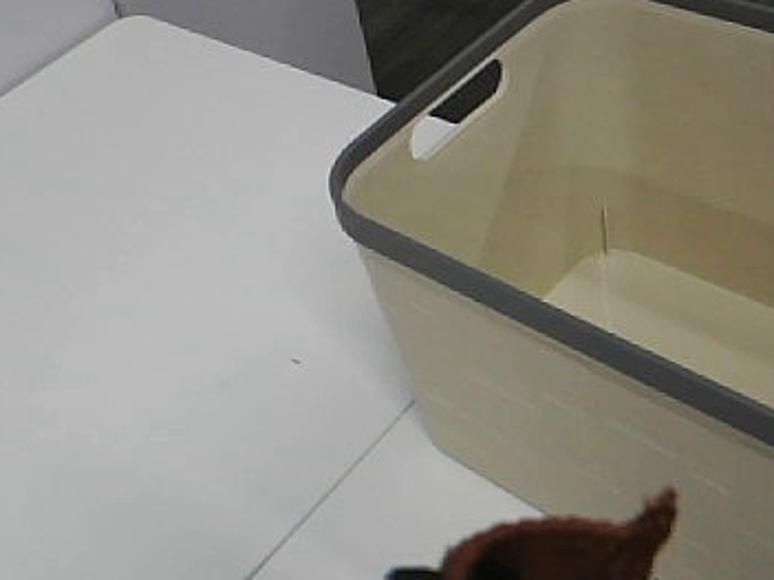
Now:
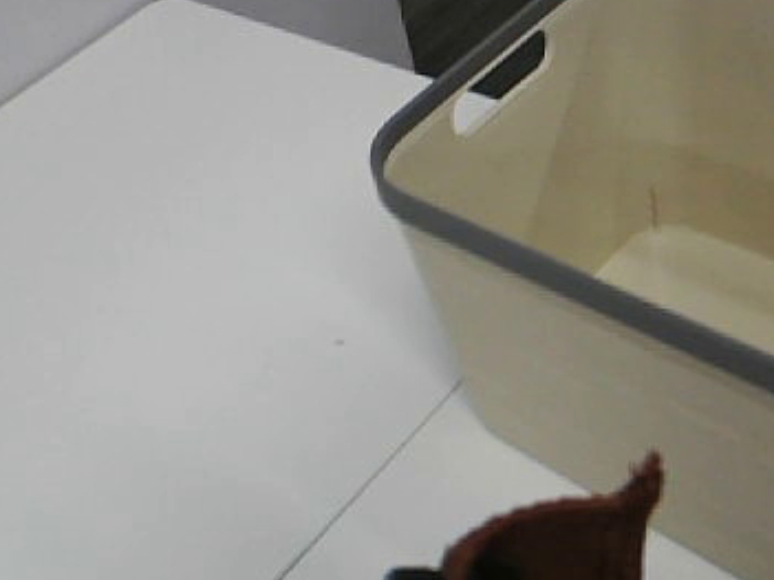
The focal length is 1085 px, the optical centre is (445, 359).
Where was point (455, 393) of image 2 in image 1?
[408, 412]
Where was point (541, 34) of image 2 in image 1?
[497, 62]
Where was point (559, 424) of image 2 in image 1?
[509, 441]
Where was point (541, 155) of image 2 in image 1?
[495, 181]
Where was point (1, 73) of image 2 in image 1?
out of view
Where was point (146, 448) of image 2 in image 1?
[105, 462]
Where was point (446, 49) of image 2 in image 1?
[408, 69]
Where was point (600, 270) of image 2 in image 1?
[550, 292]
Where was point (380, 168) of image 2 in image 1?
[339, 191]
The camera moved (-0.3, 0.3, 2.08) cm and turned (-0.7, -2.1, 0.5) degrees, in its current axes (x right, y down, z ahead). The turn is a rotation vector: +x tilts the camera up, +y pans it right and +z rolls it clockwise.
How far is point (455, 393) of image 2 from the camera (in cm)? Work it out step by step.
In image 1: (408, 412)
Lens distortion: small
With the camera's turn undone = (408, 412) rotated by (0.7, 2.1, -0.5) degrees = (448, 399)
Disparity in x = 448 − 455 = -7 px, too small to triangulate
Depth by eye ≈ 70.2 cm
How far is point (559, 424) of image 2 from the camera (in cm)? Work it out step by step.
In image 1: (509, 441)
Lens distortion: small
With the camera's turn undone = (509, 441) rotated by (0.7, 2.1, -0.5) degrees = (550, 427)
Disparity in x = 550 − 559 = -9 px, too small to triangulate
Depth by eye ≈ 59.1 cm
